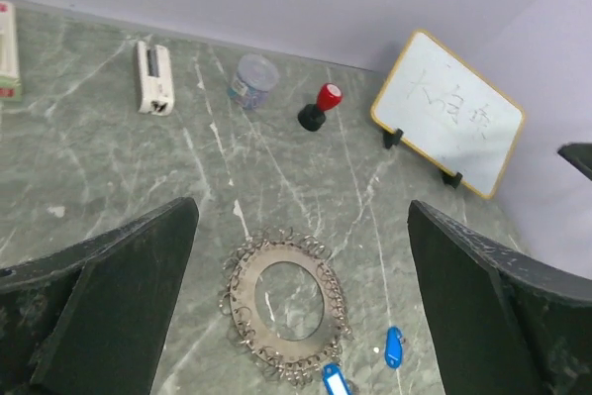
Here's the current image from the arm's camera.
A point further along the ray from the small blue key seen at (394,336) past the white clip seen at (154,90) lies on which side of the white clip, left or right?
left
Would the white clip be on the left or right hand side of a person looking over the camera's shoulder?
left
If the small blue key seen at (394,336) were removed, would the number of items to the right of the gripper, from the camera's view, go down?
yes
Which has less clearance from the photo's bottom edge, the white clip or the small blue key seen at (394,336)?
the small blue key
